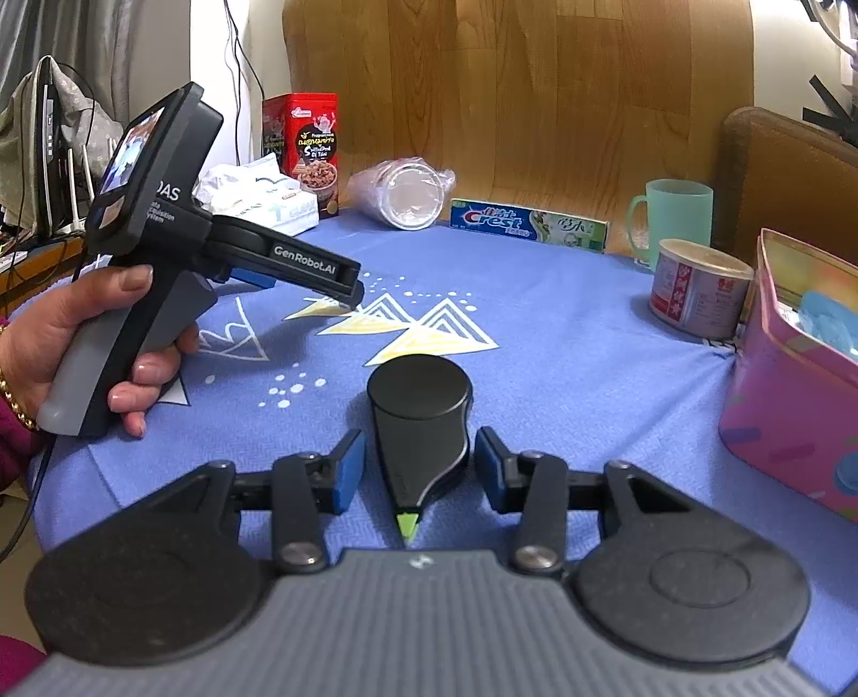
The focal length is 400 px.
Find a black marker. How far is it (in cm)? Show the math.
Position in the image: (421, 419)
Edge pixels: (378, 451), (468, 436)
Apparent size = √((468 - 378)² + (451 - 436)²) = 91 px
Real size ≈ 3.2 cm
Depth = focal length × real size / apparent size = 400 × 3.2 / 91 = 14.1 cm
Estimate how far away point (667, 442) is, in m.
0.153
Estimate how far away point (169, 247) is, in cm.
15.3
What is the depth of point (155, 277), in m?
0.159
